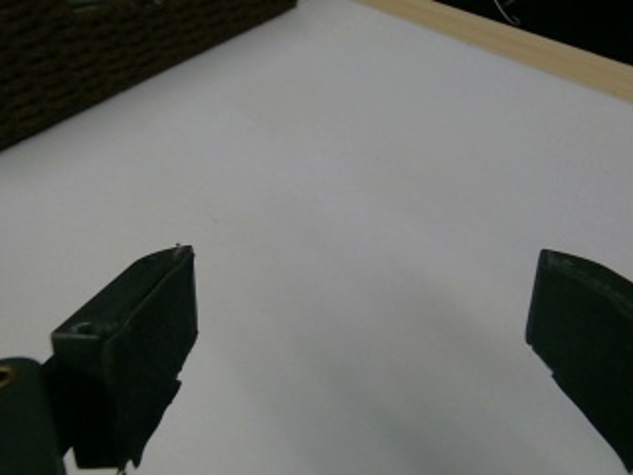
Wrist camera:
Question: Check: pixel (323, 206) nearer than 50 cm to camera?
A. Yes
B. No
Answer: A

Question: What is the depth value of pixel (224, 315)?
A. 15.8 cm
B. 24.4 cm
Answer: B

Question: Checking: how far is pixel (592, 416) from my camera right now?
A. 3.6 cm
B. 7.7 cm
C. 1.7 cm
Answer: B

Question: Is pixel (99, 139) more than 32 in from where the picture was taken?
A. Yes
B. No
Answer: B

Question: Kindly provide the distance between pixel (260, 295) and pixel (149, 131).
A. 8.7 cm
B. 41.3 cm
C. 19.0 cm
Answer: C

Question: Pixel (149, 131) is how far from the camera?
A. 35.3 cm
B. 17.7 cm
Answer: A

